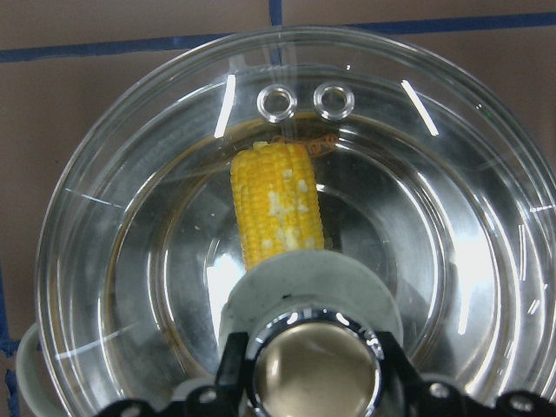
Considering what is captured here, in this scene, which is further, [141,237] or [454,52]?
[454,52]

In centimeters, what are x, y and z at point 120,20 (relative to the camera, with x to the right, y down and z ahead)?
(-12.5, -14.8, 31.7)

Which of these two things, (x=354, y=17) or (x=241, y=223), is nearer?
(x=241, y=223)

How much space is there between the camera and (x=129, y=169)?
0.202m

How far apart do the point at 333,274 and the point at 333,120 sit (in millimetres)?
93

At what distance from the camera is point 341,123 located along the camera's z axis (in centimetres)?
21.9

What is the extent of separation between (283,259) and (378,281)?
0.039 m

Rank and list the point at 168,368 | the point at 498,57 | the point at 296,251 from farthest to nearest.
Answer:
the point at 498,57
the point at 168,368
the point at 296,251

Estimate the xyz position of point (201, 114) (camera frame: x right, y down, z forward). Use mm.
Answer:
(-40, -48, 204)

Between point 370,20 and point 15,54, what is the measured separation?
11.14 inches

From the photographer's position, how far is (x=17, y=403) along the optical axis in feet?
1.139

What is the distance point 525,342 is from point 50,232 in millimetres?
237

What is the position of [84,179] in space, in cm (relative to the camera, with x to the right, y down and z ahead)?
(-9.3, -1.4, 19.3)

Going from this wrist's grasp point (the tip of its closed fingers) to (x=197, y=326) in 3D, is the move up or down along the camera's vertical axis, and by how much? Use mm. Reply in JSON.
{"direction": "down", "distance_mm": 24}

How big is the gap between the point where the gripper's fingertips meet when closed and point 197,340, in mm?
138

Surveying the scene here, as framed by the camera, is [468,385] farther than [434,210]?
No

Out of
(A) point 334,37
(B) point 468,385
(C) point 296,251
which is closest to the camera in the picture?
(C) point 296,251

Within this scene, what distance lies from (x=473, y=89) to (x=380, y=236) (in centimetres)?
12.1

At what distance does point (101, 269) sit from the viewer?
0.208m

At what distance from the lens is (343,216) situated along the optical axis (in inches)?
11.22

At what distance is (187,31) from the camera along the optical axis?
1.037 feet

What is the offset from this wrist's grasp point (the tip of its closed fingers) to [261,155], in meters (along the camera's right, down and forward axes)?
(-0.022, -0.088, 0.068)

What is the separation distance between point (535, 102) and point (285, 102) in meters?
0.223

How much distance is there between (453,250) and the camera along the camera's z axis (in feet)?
0.824

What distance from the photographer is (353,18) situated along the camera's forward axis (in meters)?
0.311

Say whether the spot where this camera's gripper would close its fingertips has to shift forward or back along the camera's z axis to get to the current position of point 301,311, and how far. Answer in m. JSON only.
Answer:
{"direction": "back", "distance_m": 0.023}

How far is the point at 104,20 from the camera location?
0.317m
